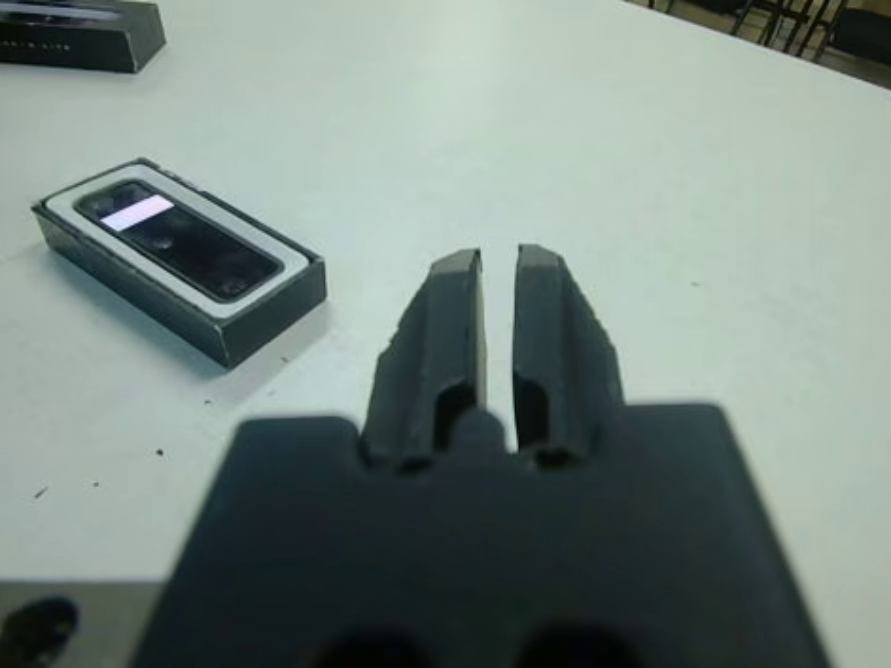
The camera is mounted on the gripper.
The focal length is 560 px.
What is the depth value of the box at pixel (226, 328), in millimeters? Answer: Roughly 185 millimeters.
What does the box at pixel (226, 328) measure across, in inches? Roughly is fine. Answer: Looks like 2 inches.
